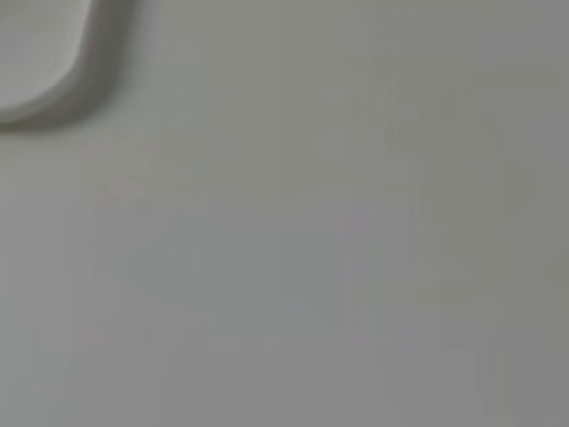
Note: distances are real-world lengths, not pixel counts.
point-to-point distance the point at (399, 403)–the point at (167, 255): 0.10 m
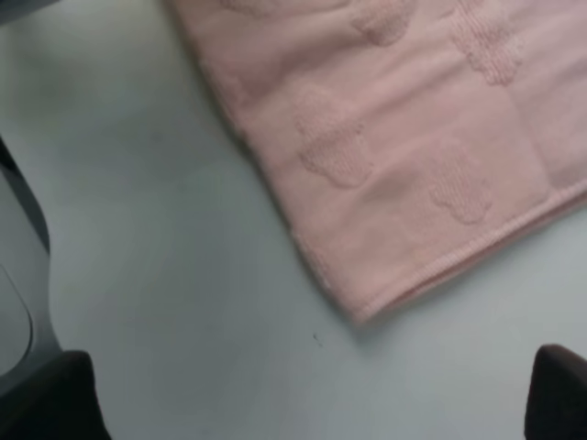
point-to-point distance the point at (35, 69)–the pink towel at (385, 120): 0.16 m
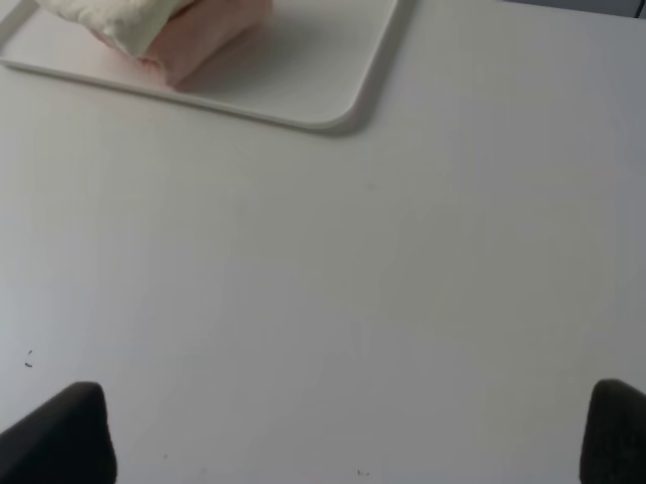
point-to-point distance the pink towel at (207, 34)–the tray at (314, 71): 0.10 m
